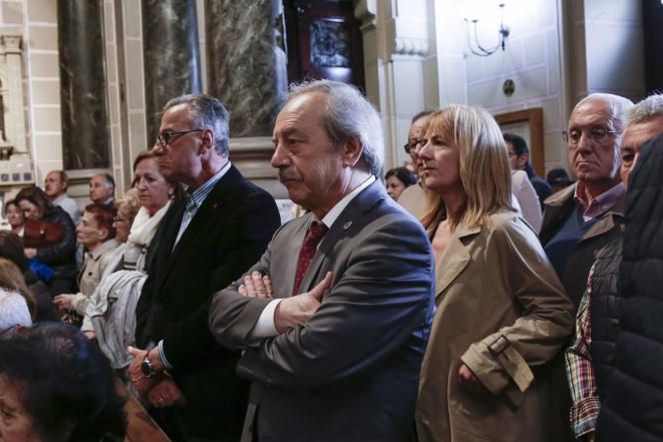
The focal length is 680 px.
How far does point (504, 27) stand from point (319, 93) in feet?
19.8

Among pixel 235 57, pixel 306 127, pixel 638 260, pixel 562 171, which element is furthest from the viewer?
pixel 562 171

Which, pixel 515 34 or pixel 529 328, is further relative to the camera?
pixel 515 34

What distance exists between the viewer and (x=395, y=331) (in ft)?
5.56

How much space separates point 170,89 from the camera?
19.2 ft

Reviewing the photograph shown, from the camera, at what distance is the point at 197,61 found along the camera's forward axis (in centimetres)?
607

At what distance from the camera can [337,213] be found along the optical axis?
1.86 metres

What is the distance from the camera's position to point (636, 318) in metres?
1.04

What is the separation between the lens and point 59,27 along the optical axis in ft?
27.0

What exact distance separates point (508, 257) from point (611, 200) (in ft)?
1.66

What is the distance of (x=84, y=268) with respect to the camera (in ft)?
13.7

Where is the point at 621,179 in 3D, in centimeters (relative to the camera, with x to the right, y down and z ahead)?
(97, -14, 229)

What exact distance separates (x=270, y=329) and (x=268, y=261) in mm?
376

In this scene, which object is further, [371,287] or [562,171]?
[562,171]

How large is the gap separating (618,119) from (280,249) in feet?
4.04

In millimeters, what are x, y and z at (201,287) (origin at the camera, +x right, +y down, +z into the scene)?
(-467, 237, 2417)

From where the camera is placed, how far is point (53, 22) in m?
9.79

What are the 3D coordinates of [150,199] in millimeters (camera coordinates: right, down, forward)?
(-903, -105, 3384)

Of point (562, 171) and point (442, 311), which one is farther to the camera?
point (562, 171)

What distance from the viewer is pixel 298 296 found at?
1.72m

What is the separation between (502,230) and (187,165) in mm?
1193

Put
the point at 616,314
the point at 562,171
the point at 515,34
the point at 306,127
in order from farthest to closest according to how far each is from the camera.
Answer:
the point at 515,34, the point at 562,171, the point at 306,127, the point at 616,314

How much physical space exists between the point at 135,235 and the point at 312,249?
164 centimetres
